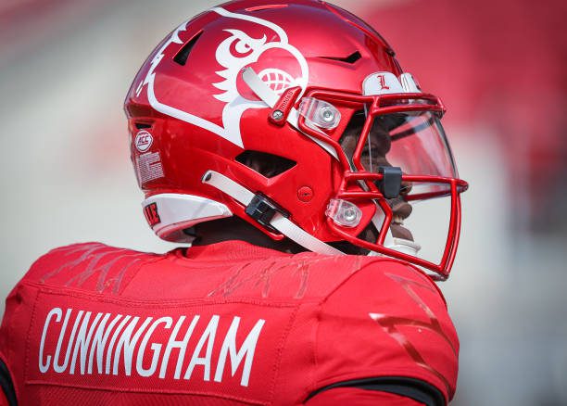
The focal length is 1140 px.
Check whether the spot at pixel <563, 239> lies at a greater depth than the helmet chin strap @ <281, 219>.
yep
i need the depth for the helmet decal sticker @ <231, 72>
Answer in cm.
112.8 centimeters
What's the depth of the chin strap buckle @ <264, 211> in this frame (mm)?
1092 millimeters
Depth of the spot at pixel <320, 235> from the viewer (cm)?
110.3 centimeters
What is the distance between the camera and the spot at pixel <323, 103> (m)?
1.106 meters
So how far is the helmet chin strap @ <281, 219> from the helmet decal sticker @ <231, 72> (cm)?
15.6 centimeters
